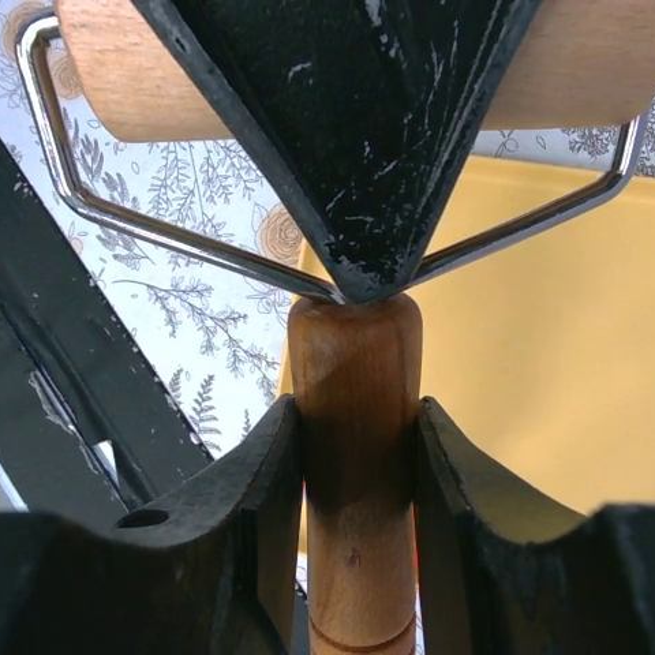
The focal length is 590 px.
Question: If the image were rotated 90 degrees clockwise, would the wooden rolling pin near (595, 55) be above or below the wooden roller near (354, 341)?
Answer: below

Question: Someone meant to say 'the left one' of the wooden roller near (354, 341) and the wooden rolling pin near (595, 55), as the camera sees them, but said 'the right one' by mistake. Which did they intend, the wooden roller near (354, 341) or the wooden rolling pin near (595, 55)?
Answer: the wooden roller

